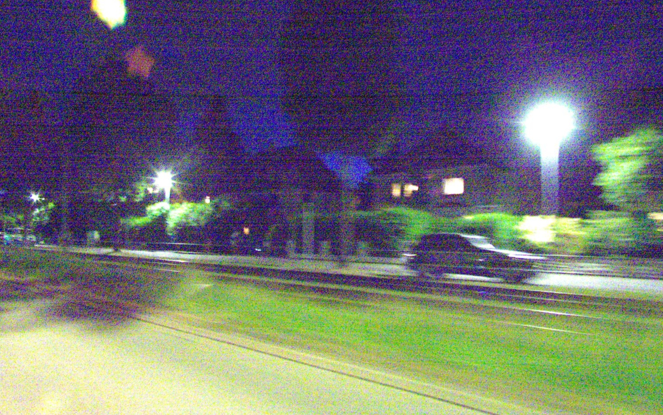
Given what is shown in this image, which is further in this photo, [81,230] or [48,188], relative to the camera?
[81,230]

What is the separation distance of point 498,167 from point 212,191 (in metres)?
34.1

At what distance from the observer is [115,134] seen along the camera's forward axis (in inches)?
1070

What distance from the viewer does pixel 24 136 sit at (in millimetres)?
39209

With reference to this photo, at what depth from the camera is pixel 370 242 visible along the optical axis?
2442 centimetres

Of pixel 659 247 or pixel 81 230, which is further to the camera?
pixel 81 230

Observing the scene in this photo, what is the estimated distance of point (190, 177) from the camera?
52.0 meters

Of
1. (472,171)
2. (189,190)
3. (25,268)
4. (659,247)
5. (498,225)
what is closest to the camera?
(25,268)

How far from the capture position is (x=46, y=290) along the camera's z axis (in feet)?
34.2

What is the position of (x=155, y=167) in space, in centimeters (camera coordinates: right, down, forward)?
(-1301, -290, 3138)

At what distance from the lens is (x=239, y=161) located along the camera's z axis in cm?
5456

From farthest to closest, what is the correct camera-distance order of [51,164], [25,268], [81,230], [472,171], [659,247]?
[81,230] → [51,164] → [472,171] → [659,247] → [25,268]

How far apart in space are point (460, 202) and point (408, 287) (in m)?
19.9

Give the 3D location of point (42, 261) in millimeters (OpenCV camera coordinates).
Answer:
(-9778, 1761, 14079)

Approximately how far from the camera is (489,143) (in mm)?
37463

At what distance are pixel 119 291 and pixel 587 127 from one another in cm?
2148

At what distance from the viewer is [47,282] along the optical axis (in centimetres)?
1133

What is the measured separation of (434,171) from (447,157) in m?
1.96

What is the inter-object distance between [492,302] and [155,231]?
3351cm

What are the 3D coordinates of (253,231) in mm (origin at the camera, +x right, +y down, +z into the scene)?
(-6991, 2092, 38437)

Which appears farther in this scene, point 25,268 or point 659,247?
point 659,247

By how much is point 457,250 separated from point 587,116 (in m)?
11.9

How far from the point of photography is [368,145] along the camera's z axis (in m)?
17.6
